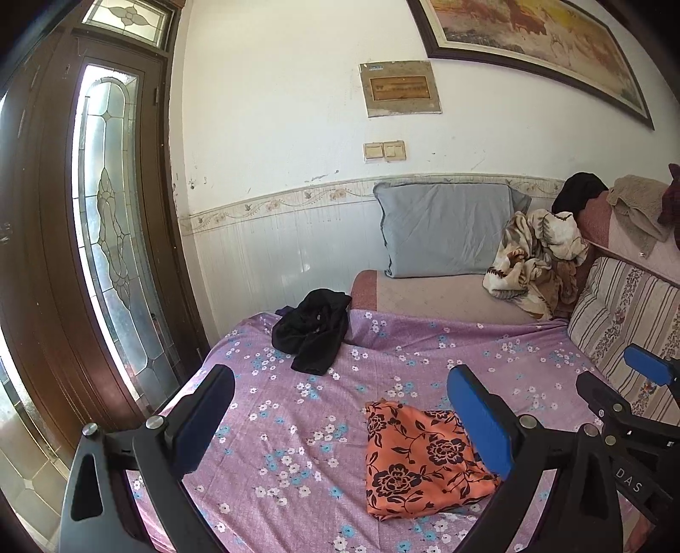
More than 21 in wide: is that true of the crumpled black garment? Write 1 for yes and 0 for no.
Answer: 0
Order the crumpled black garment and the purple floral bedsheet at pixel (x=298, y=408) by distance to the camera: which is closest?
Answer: The purple floral bedsheet.
